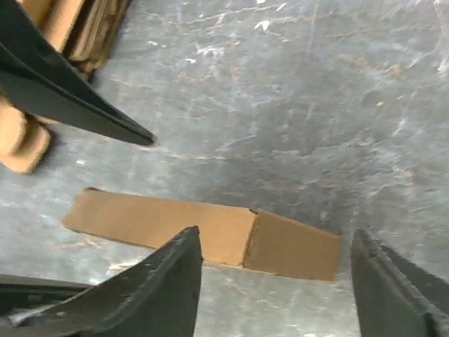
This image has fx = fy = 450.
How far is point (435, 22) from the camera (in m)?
0.258
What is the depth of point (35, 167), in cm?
46.2
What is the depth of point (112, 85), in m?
0.423
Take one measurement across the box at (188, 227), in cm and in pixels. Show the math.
True size ≈ 15.5 cm
Endpoints: (71, 207), (339, 254)
Size in the image = √((339 − 71)² + (254 − 207)²) = 272 px
